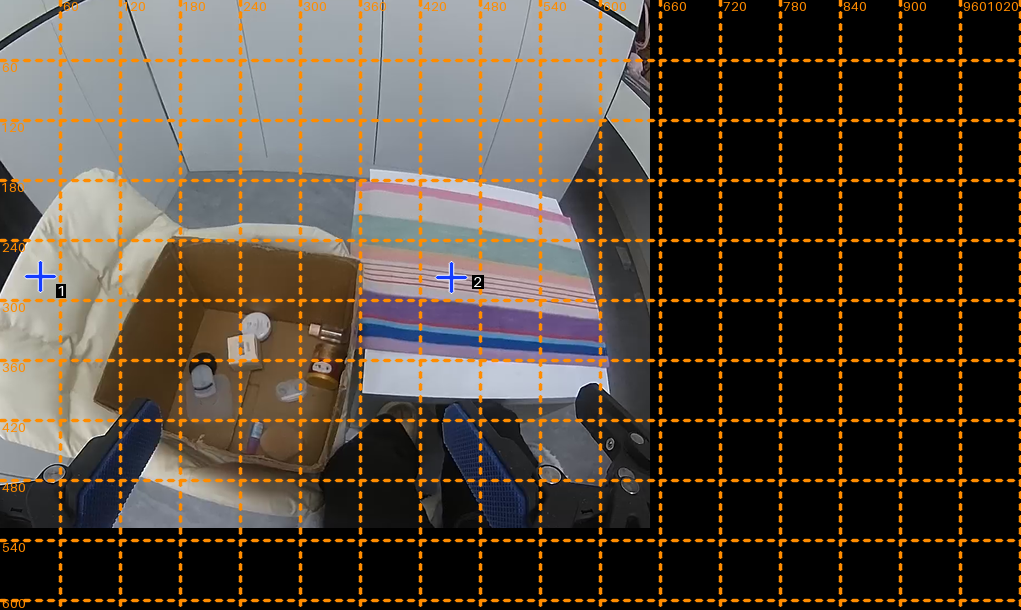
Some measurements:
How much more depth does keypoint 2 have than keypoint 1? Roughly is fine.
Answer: 9 in
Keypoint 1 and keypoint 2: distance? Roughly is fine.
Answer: 29 in
